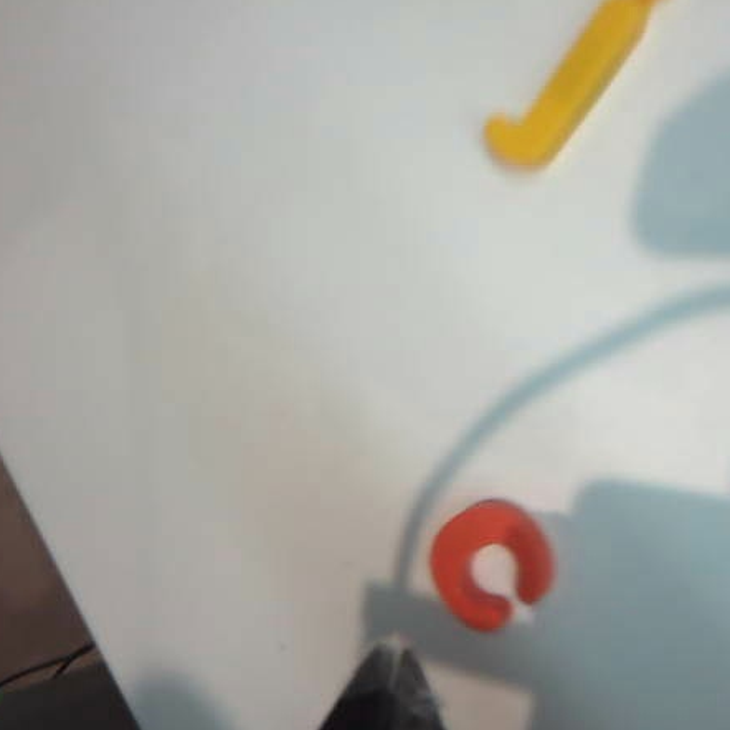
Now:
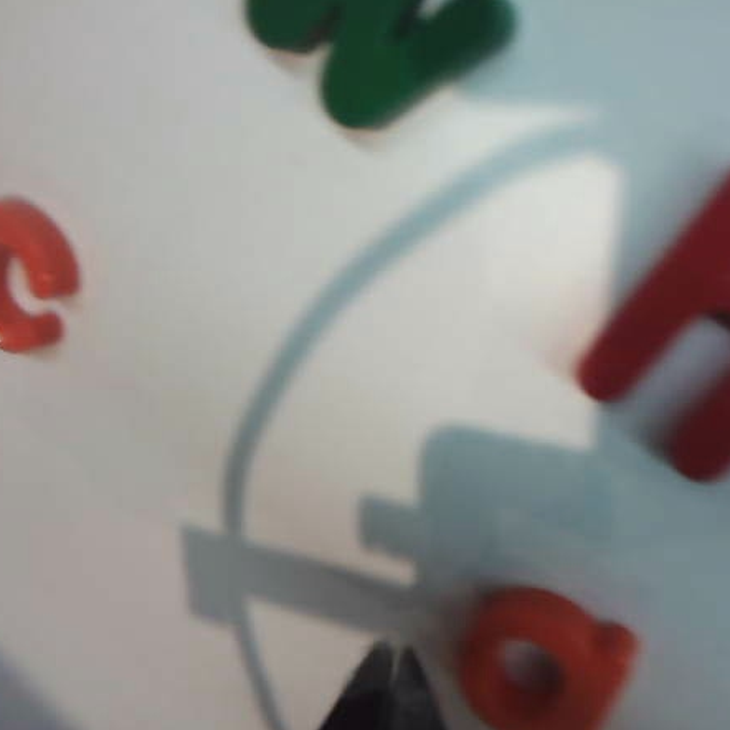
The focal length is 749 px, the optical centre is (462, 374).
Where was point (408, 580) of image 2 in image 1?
out of view
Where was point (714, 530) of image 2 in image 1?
out of view
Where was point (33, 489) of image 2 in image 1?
hidden
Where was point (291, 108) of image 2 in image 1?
out of view
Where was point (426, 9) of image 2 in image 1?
out of view
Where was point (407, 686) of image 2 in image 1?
on the gripper
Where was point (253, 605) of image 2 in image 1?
out of view
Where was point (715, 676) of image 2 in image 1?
out of view
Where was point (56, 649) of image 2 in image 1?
out of view
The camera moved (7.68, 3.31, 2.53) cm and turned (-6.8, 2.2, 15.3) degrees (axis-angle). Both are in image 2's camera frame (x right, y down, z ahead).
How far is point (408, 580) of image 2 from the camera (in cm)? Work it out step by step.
Same point in image 1: out of view, so can't triangulate
Depth by eye ≈ 11.2 cm
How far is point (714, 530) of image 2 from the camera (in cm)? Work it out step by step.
Same point in image 1: out of view, so can't triangulate
Depth by eye ≈ 9.2 cm
